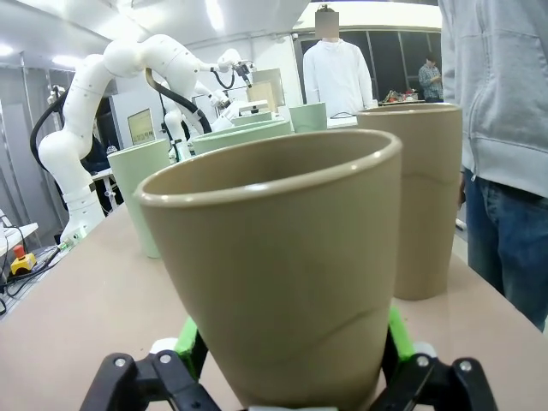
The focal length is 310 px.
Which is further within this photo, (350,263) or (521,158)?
(521,158)

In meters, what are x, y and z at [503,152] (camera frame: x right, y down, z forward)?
(0.355, -0.092, 0.370)

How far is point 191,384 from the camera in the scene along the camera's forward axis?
0.257ft

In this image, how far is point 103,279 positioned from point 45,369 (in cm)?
21.2

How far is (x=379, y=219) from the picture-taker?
0.221 feet

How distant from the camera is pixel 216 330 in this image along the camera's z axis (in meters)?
0.08

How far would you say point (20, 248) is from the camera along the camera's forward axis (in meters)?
0.79

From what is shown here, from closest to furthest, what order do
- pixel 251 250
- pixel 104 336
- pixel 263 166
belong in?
pixel 251 250
pixel 263 166
pixel 104 336

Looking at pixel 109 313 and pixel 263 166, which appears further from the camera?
pixel 109 313

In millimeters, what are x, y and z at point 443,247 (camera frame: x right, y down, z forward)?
(129, 25, 205)

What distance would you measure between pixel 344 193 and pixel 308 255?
15 mm

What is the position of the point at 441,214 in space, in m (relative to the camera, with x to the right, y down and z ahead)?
(0.122, 0.000, 0.197)

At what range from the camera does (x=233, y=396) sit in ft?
0.59

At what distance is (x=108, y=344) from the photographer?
0.27m

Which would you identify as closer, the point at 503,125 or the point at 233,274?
the point at 233,274

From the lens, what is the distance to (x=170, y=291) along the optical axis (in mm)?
347

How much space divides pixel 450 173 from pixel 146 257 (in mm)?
449

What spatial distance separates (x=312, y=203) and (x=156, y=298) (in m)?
0.33

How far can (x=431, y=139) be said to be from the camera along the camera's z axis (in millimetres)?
178

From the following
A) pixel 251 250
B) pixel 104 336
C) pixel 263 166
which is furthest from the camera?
pixel 104 336

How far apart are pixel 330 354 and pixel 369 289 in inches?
0.83

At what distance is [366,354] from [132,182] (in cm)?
41.1

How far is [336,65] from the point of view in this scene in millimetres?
2509
